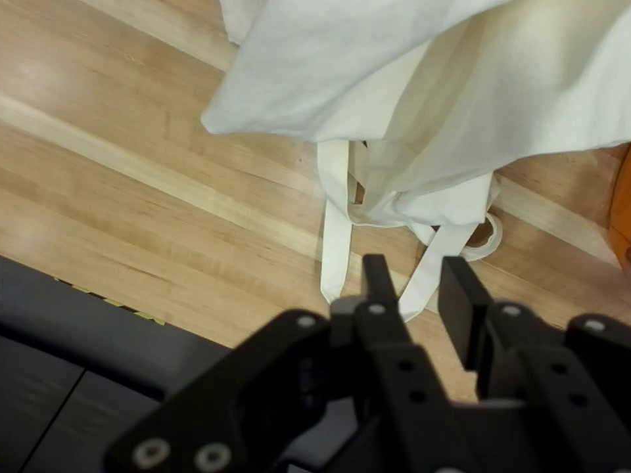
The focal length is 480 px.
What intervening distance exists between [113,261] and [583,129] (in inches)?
17.67

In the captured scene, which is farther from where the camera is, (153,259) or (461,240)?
(153,259)

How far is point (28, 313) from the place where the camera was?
2.170 metres

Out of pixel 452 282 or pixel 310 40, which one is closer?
pixel 452 282

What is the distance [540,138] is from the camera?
20.2 centimetres

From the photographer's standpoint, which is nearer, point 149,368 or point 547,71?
point 547,71

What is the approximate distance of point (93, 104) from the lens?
40.1 centimetres

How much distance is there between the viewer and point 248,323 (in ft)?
1.741

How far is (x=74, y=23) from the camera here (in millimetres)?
363

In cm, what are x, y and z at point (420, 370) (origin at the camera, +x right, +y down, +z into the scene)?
(2.1, 2.6, 9.4)

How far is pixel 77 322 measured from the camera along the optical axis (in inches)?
85.40

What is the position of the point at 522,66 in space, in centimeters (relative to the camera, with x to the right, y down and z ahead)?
(9.0, -7.4, 20.8)

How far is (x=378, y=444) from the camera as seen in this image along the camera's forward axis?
0.274 feet

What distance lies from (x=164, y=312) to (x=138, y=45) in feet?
0.951

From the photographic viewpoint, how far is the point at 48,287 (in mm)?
2054

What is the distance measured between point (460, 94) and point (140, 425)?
0.720 feet

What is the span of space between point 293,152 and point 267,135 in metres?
0.025
